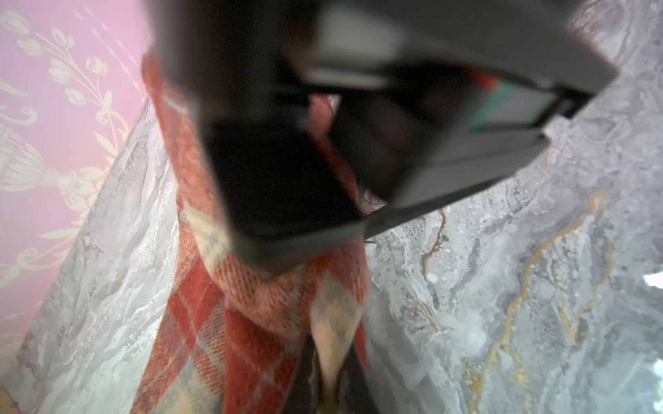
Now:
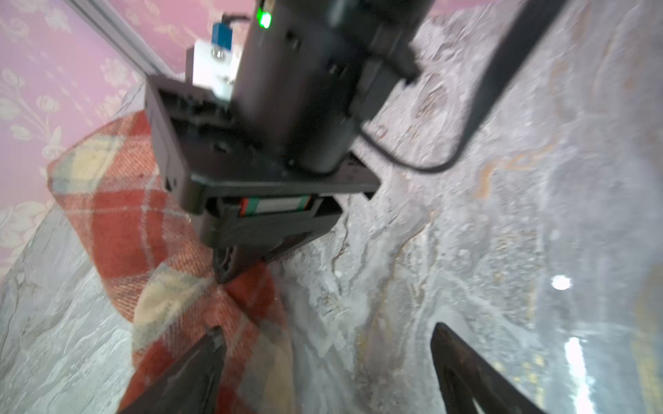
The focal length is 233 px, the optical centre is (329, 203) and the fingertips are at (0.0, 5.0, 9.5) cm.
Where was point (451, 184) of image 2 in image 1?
[639, 153]
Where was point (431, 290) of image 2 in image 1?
[600, 324]
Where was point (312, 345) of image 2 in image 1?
[396, 370]
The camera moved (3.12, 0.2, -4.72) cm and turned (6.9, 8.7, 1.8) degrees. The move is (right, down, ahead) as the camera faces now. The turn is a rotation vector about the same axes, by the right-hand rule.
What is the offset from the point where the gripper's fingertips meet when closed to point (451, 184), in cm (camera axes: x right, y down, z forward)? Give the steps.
Same point in image 1: (639, 153)
Lens distortion: small
With the camera's turn undone = (639, 153) rotated by (-6.9, -8.7, -1.8) degrees = (552, 180)
Shift in x = 552 − 451 = 101 px
Pixels from centre = 552 − 329 = 223 px
Depth = (focal length × move right − pixels from centre × move ahead) ÷ shift = (233 × 3.12 − 223 × (-4.72)) ÷ 101 = (726.96 − (-1052.56)) ÷ 101 = 1779.52 ÷ 101 = 17.6 cm
Right of the camera ≈ 9.3 cm
Down from the camera ≈ -1.3 cm
Offset = (right, down, depth) − fingertips = (9.3, -1.3, 17.6) − (0.0, 5.0, 9.5) = (9.3, -6.3, 8.1) cm
Is that point where the fingertips would close? no
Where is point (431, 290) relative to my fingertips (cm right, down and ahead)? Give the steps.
Same point in image 1: (600, 324)
Lens distortion: small
With the camera's turn undone = (600, 324) rotated by (-6.9, -8.7, -1.8) degrees = (546, 333)
Shift in x = 546 − 431 = 115 px
Pixels from centre = 546 − 329 = 217 px
Depth = (focal length × move right − pixels from centre × move ahead) ÷ shift = (233 × 3.12 − 217 × (-4.72)) ÷ 115 = (726.96 − (-1024.24)) ÷ 115 = 1751.2 ÷ 115 = 15.2 cm
Right of the camera ≈ 6.7 cm
Down from the camera ≈ 5.3 cm
Offset = (right, down, depth) − fingertips = (6.7, 5.3, 15.2) − (0.0, 5.0, 9.5) = (6.7, 0.3, 5.7) cm
Is that point where the fingertips would close? no
